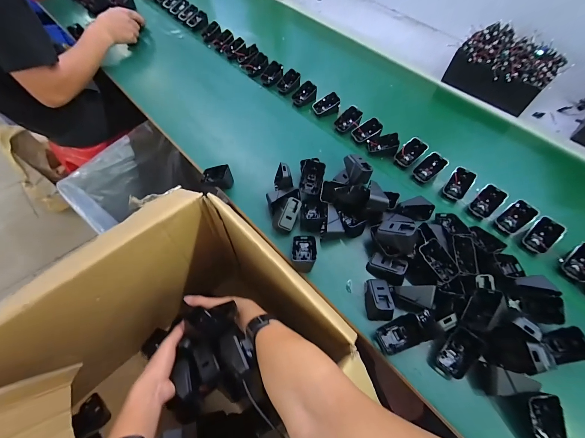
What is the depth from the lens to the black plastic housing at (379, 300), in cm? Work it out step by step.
Edge pixels: (379, 279), (379, 321)
Real size parallel to the image plane ≈ 7.1 cm
Size in pixels = 321 - 279 = 42 px
Focal length ≈ 270 px
Distance from the camera = focal length × real size / size in pixels = 270 × 7.1 / 42 = 45.6 cm
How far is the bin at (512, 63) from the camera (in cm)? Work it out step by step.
Edge pixels: (461, 45), (542, 89)
Real size parallel to the image plane ≈ 25.5 cm
Size in pixels = √((542 - 461)² + (89 - 45)²) = 92 px
Distance from the camera = focal length × real size / size in pixels = 270 × 25.5 / 92 = 74.8 cm
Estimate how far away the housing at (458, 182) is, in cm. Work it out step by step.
Edge pixels: (468, 170), (448, 200)
Real size parallel to the image plane ≈ 7.8 cm
Size in pixels = √((468 - 448)² + (200 - 170)²) = 36 px
Distance from the camera = focal length × real size / size in pixels = 270 × 7.8 / 36 = 58.5 cm
